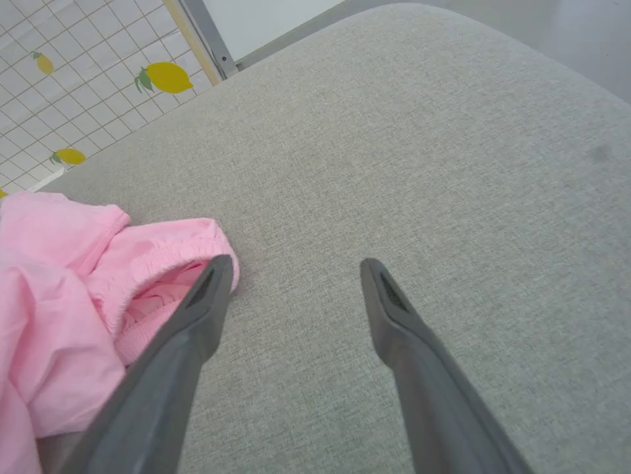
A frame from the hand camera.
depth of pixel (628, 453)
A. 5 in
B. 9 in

A.

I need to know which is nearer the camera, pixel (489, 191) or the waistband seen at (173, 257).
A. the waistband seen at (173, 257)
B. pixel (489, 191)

A.

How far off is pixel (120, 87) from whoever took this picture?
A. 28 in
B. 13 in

A.

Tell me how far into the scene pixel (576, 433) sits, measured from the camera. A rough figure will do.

5 in

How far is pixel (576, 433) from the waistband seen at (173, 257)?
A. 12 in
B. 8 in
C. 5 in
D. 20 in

B.

